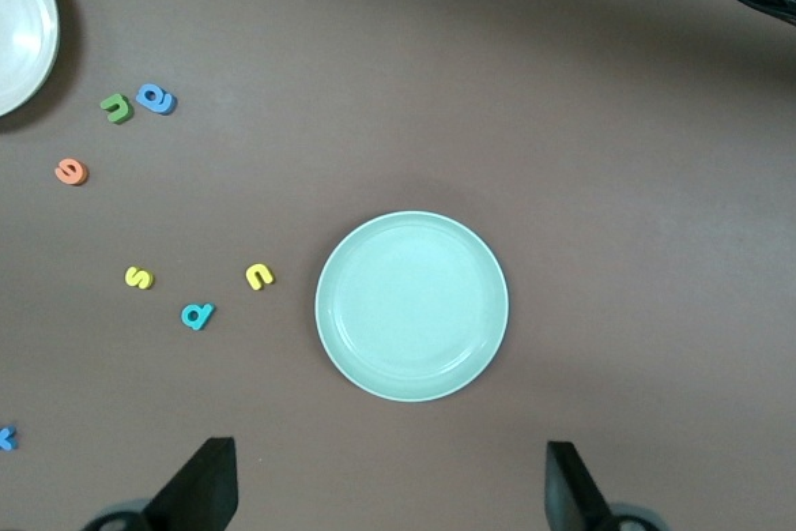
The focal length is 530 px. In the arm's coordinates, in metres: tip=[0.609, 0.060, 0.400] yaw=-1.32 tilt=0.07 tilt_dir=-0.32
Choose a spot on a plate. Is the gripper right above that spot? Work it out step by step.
Plate: pixel (410, 296)
Spot straight below the gripper: (403, 295)
Offset right in the picture: about 0.007 m
Offset up in the picture: about -0.002 m
Picture right, in the arm's axes = (cos(yaw), sin(yaw)) = (cos(-1.32), sin(-1.32)) = (0.248, -0.969)
Picture up, in the arm's axes = (-sin(yaw), cos(yaw)) = (0.969, 0.248)
Move = offset right * picture right + offset up * picture up = 0.007 * (0.248, -0.969) + (-0.002) * (0.969, 0.248) = (0.000, -0.007) m
Target = tip + move = (0.609, 0.060) + (0.000, -0.007) = (0.609, 0.053) m
Distance to move = sqrt(0.000^2 + (-0.007)^2) = 0.007 m
Lined up (within 0.02 m)? 0.007 < 0.02, so yes
